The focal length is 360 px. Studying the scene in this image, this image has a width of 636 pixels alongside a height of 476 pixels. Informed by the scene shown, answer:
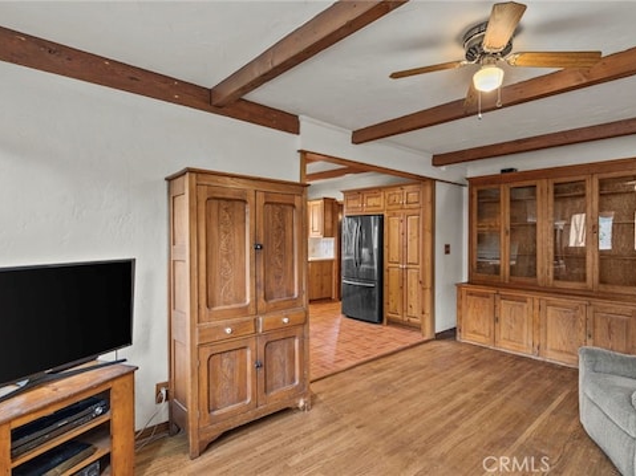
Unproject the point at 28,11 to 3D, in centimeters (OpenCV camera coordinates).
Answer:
(-140, -110, 182)

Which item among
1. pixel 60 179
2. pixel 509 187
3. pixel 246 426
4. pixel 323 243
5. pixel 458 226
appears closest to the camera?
pixel 60 179

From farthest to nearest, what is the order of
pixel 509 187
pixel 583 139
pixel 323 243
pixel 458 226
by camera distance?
pixel 323 243
pixel 458 226
pixel 509 187
pixel 583 139

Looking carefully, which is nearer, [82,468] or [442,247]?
[82,468]

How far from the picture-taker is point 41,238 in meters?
2.08

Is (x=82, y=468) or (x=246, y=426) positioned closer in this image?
(x=82, y=468)

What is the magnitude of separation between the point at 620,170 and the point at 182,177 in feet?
13.5

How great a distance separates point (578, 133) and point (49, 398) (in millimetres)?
4449

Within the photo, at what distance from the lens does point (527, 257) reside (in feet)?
14.0

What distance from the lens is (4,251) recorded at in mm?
1967

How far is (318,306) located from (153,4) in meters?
5.77

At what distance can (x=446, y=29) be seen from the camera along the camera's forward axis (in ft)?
6.02

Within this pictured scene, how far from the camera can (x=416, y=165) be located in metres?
4.41

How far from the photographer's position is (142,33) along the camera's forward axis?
1.99 meters

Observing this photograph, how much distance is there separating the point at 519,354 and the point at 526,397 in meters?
1.17

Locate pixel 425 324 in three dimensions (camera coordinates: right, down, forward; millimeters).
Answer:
(1441, 1148, 4733)

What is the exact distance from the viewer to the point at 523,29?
1.82 m

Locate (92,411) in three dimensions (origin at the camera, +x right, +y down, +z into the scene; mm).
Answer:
(-1108, 858, 1833)

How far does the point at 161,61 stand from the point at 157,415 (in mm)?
2327

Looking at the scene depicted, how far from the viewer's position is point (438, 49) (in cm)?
203

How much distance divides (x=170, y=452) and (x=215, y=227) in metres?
1.45

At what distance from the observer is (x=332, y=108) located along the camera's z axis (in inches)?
117

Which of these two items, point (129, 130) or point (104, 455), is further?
point (129, 130)
